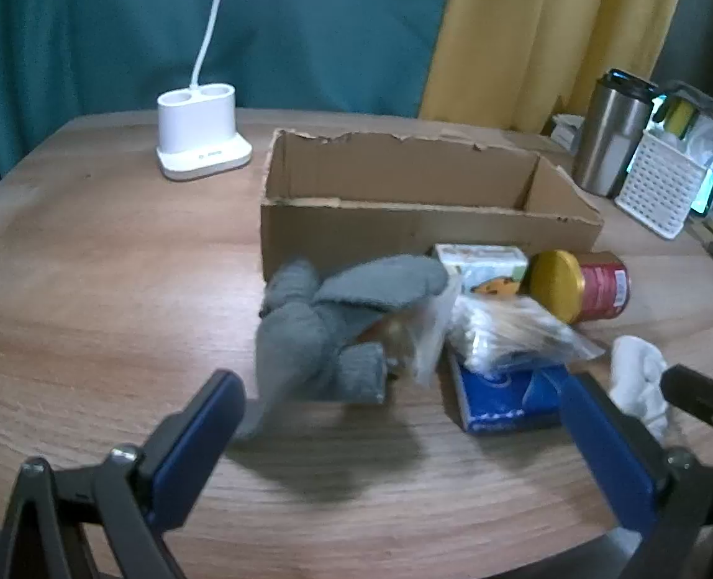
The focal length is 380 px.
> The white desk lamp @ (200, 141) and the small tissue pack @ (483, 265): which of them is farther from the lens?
The white desk lamp
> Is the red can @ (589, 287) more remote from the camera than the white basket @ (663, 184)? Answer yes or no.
No
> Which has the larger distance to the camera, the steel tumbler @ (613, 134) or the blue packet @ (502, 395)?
The steel tumbler
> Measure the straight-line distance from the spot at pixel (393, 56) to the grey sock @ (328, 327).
About 18.6 in
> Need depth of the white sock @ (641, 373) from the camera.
About 7.5 in
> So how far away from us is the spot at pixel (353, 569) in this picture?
About 5.5 in
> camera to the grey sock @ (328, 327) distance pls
About 7.2 in
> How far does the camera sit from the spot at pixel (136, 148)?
About 15.9 in
